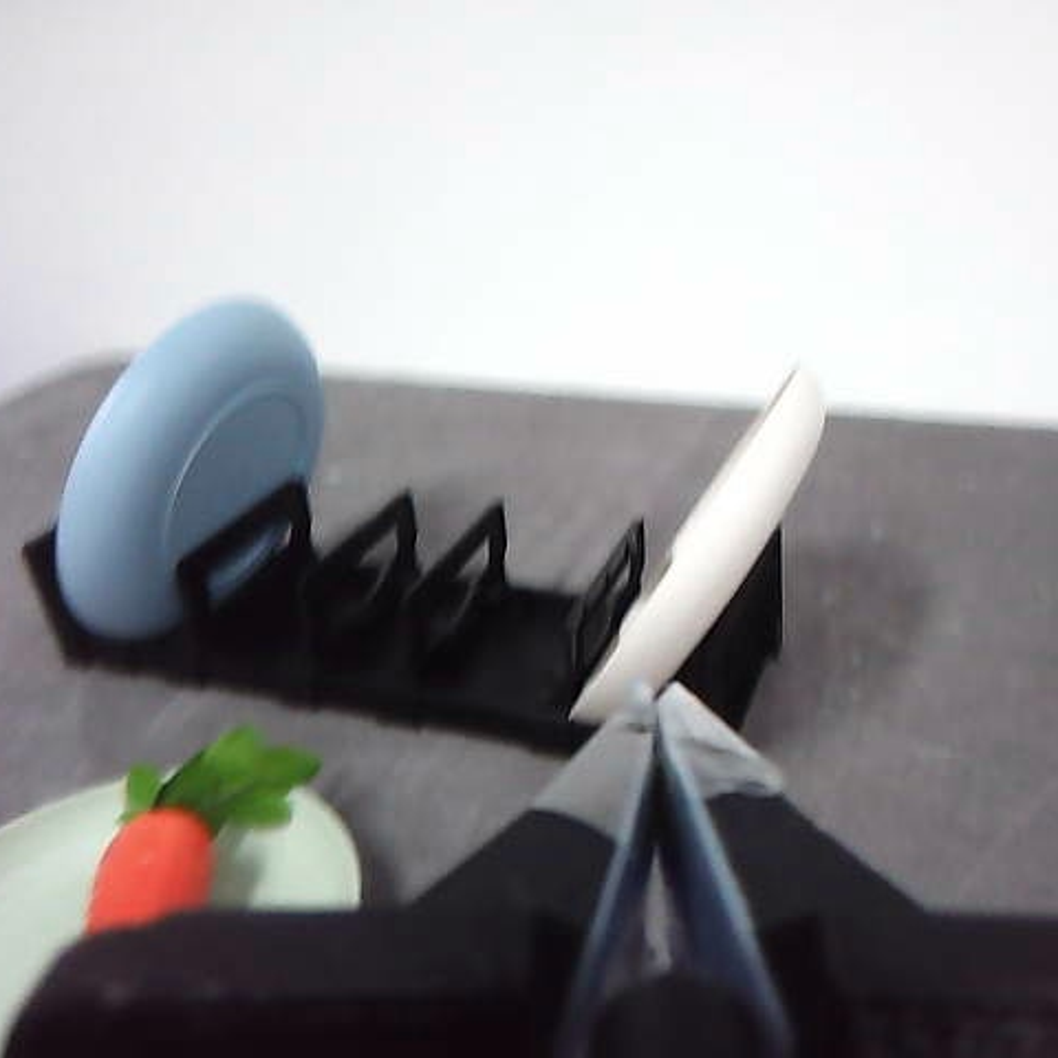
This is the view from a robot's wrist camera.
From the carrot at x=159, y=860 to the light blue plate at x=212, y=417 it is 22 cm.
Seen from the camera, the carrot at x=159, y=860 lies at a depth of 38 cm.
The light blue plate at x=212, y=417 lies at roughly 50 cm from the camera.
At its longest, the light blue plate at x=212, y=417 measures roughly 18 cm.
